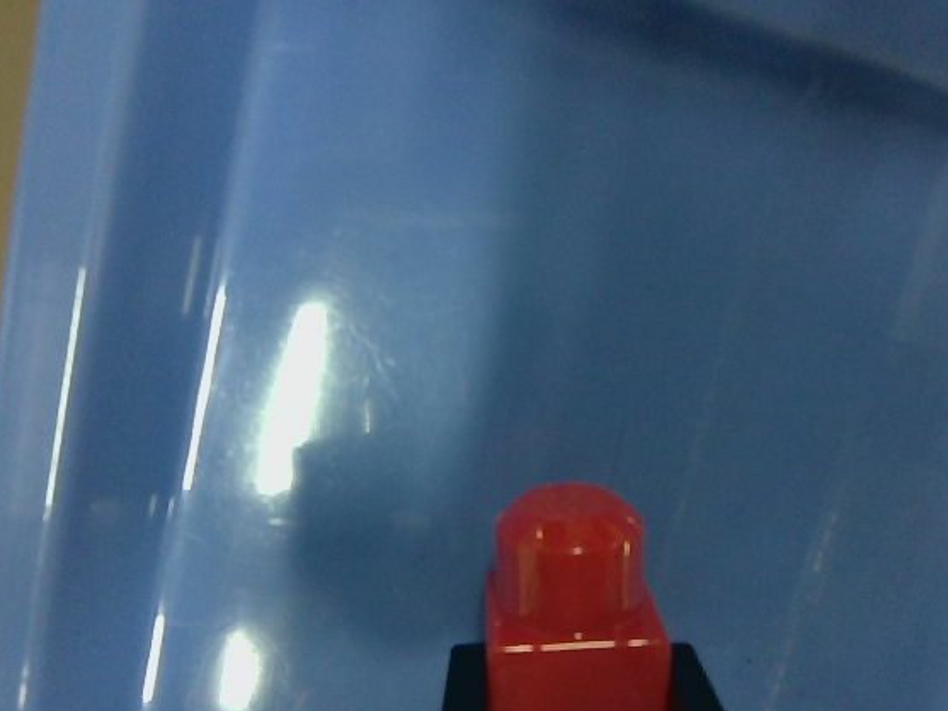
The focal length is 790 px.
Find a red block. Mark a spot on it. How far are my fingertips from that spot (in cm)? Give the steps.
Where the fingertips would meet: pixel (571, 694), depth ~ 16.0 cm
Red block: pixel (579, 654), depth ~ 13.7 cm
Forward = object depth - fingertip depth = 13.7 - 16.0 = -2.3 cm
Right of the fingertips ~ 0.0 cm
Down from the fingertips ~ -1.5 cm
Distance = sqrt(forward**2 + right**2 + down**2) = sqrt((-2.3)**2 + 0.0**2 + (-1.5)**2) = 2.7 cm
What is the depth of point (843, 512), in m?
0.184
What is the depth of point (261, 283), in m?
0.158
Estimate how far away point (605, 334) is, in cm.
16.8
